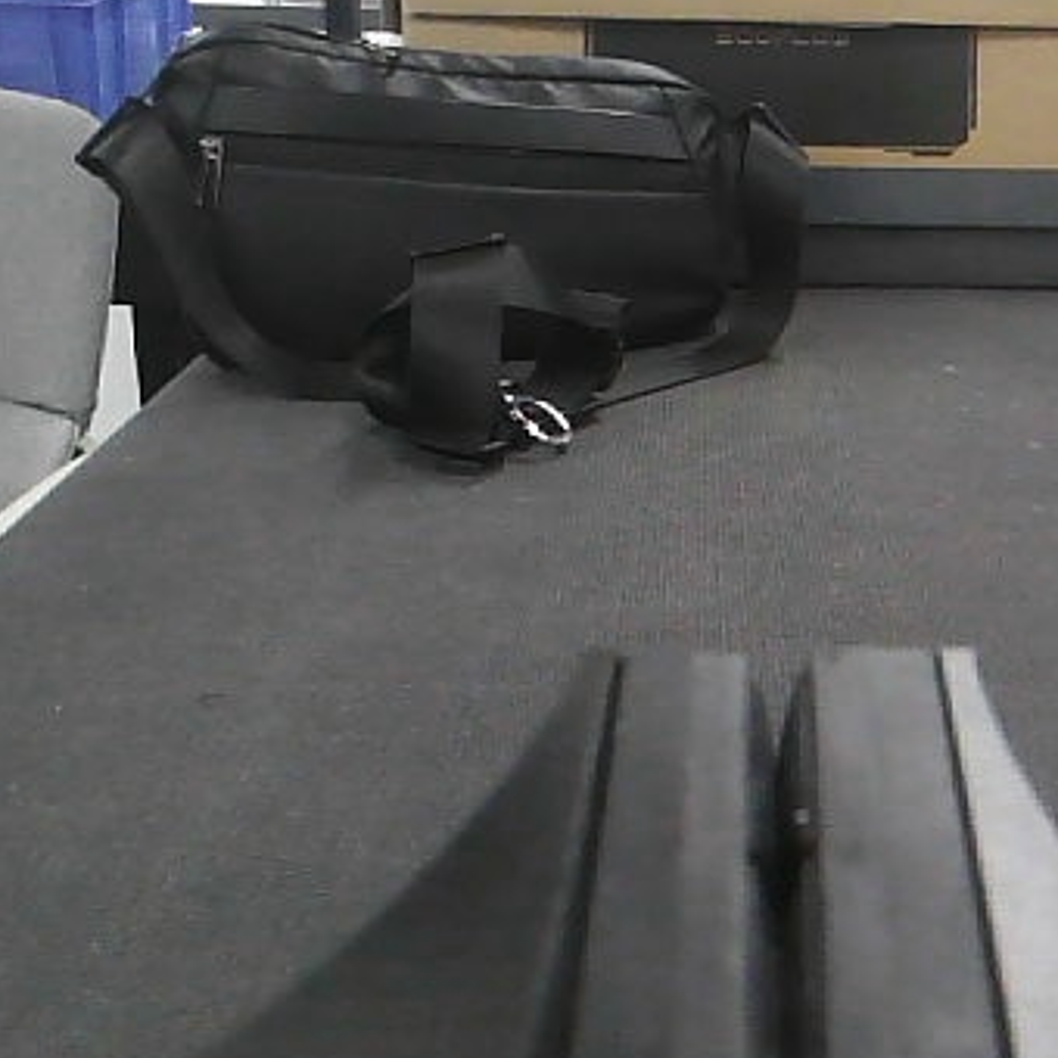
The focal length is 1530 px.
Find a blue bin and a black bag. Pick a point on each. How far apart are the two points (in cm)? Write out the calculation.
Blue bin: at (82, 26), depth ≈ 140.5 cm
Black bag: at (337, 219), depth ≈ 75.6 cm
Offset in the image plane ≈ 45.6 cm
Depth offset = 140.5 - 75.6 = 64.9 cm
Straight-line distance = √(offset in the image plane² + depth offset²) = √(45.6² + 64.9²) = 79.3 cm
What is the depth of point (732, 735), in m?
0.094
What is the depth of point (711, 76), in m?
0.912
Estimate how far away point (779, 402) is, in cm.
72.8
